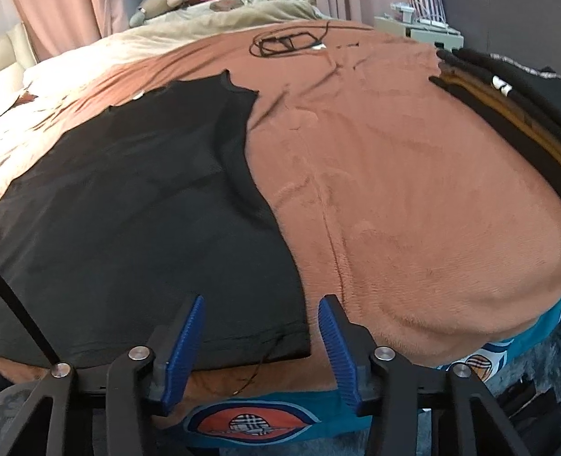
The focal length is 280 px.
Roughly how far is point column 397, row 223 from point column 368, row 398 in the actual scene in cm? 20.8 cm.
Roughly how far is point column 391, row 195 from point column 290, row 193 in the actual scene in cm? 10.3 cm.
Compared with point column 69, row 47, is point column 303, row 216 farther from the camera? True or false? False.
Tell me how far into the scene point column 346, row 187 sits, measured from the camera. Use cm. 28.6 cm.
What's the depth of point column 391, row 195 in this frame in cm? 27.4 cm.
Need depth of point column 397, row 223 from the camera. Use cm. 24.9 cm.
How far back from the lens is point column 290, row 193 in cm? 28.6 cm.
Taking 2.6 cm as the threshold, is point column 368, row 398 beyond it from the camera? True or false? True.
